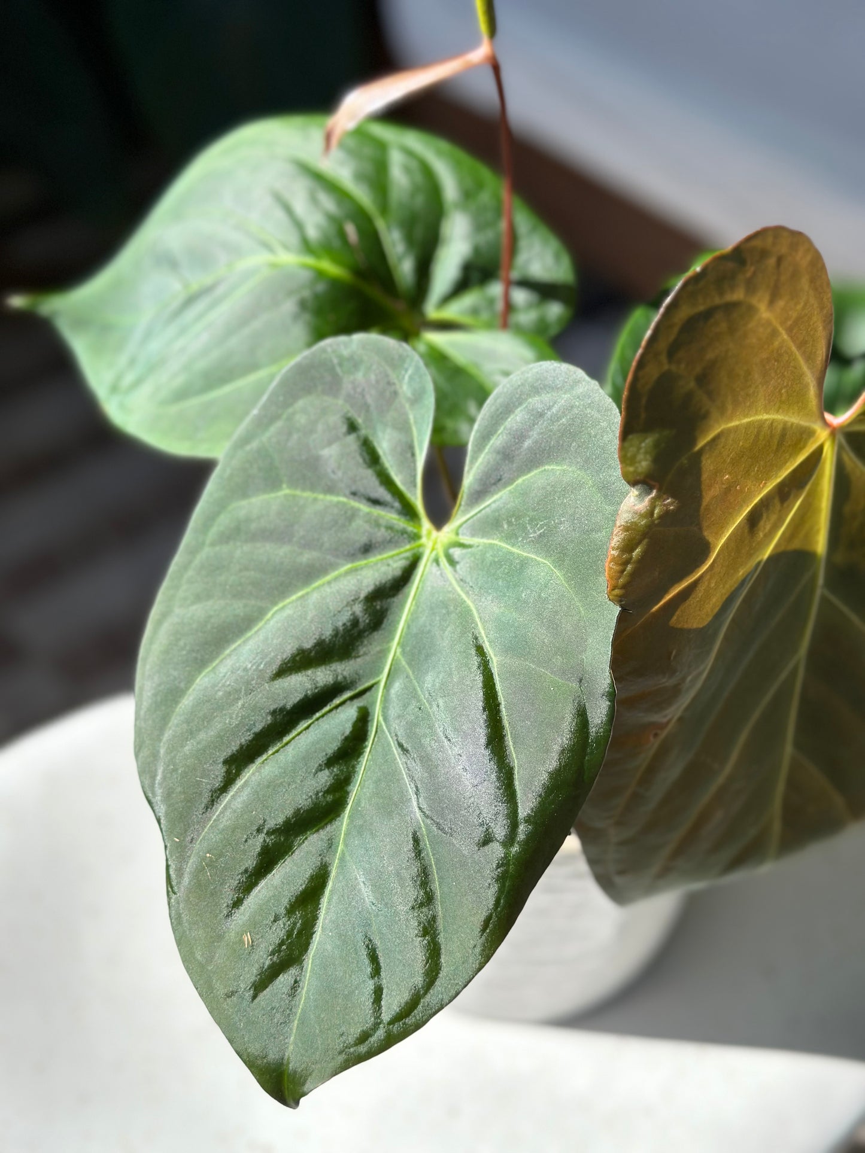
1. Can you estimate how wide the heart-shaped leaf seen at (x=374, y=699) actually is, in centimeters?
Approximately 11.0 cm.
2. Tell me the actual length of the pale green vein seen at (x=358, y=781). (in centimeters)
close to 13.2 cm
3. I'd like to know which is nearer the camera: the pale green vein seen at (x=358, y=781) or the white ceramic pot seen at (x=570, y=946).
The pale green vein is in front.
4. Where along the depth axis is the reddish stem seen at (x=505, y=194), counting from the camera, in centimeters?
Looks like 53.9 cm.
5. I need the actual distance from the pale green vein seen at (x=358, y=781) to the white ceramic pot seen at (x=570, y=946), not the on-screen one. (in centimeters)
The distance is about 15.2 cm.
